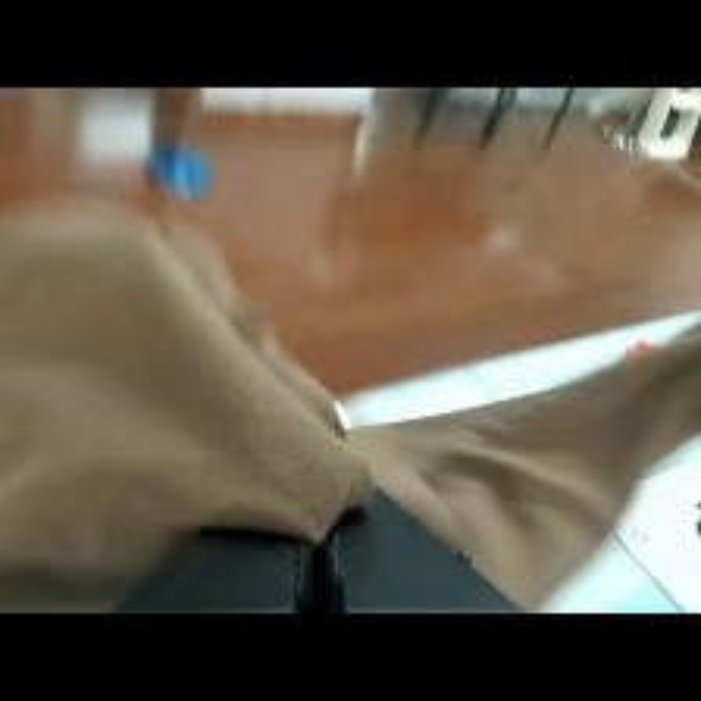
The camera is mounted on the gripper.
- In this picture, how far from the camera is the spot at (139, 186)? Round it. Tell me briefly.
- Approximately 121 centimetres.
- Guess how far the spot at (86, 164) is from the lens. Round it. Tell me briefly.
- 120 centimetres.
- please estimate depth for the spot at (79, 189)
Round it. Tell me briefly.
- 114 centimetres or so.
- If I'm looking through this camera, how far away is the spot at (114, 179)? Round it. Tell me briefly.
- The depth is 119 centimetres.
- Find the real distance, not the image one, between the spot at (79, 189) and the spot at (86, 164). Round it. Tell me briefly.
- Approximately 8 centimetres.
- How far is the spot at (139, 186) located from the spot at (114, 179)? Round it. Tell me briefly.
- They're about 4 centimetres apart.
